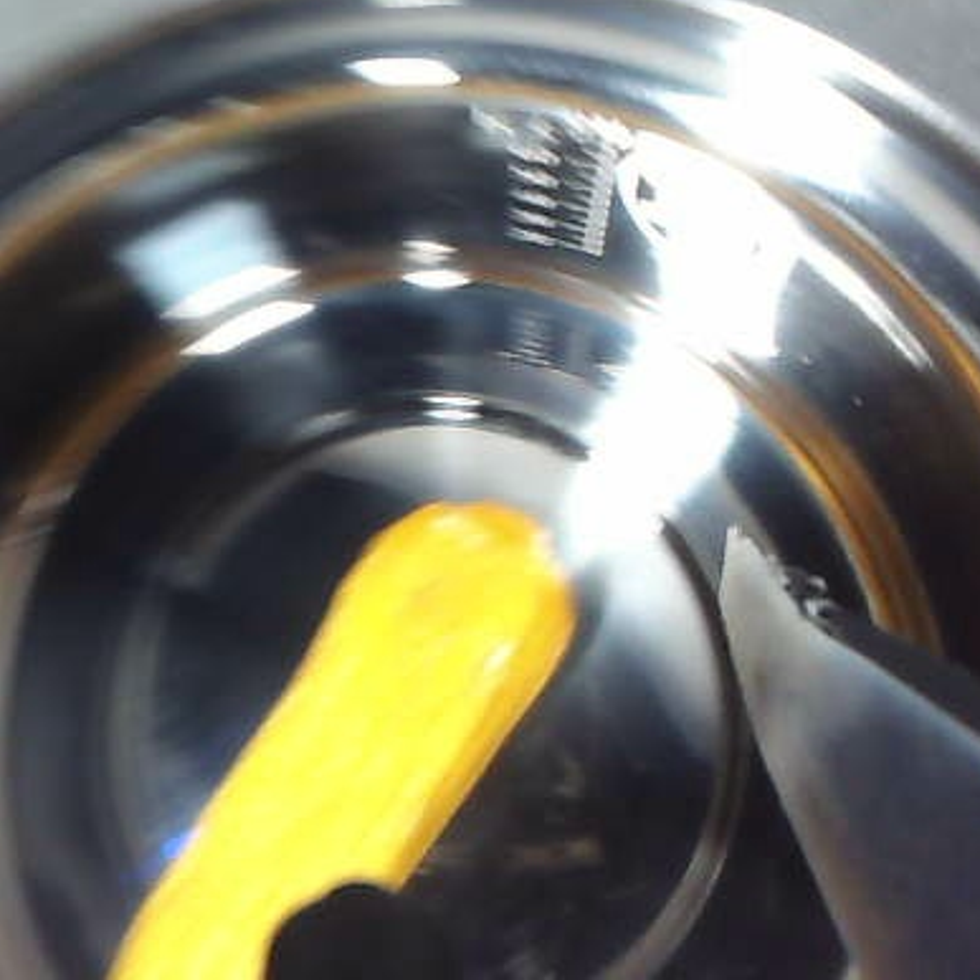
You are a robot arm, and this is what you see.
For the jaws to reach the corn near (360,740), they need to travel 0.4 centimeters right, 6.1 centimeters down and 4.7 centimeters forward.
